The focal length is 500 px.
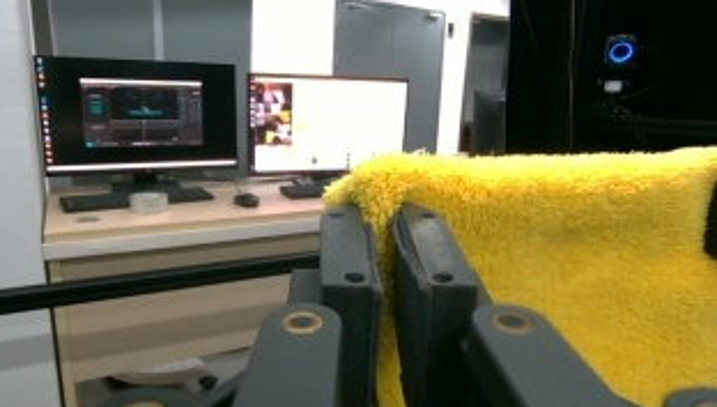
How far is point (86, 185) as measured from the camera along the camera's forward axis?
154.4cm

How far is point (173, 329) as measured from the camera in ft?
4.44

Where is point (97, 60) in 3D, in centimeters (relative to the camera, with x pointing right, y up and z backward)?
(-78.2, 42.8, -145.4)

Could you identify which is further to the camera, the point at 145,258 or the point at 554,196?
the point at 145,258

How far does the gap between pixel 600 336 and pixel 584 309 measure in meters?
0.01

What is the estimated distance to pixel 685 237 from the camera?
155 mm

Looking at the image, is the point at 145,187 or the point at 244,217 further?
the point at 145,187

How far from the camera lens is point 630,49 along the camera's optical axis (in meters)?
1.40

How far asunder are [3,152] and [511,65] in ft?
4.27

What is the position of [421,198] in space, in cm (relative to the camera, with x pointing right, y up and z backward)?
(1.5, 0.1, -11.8)

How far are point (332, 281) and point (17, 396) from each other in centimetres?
142.2

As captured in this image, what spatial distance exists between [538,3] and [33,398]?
65.32 inches

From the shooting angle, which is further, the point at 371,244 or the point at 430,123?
the point at 430,123

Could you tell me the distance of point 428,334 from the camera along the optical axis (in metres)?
0.08

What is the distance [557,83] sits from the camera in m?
1.45

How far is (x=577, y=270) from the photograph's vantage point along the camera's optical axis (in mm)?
143

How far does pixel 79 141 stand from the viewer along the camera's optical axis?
57.51 inches

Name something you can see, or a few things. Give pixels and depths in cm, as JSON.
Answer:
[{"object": "fluffy towel", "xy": [584, 274], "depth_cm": 14.5}]
